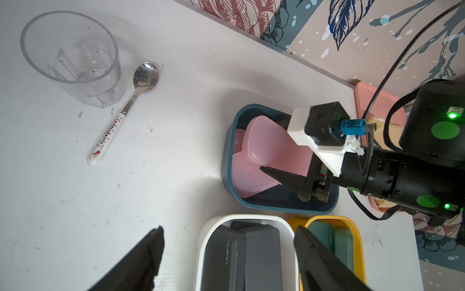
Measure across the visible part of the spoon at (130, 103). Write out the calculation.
Physical span ~ 16.9 cm
Endpoints: (99, 161), (153, 64)
Span in pixels = sqrt((153 - 99)**2 + (161 - 64)**2) = 111 px
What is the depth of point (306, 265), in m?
0.084
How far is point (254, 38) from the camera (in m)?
0.437
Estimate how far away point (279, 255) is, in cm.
26.4
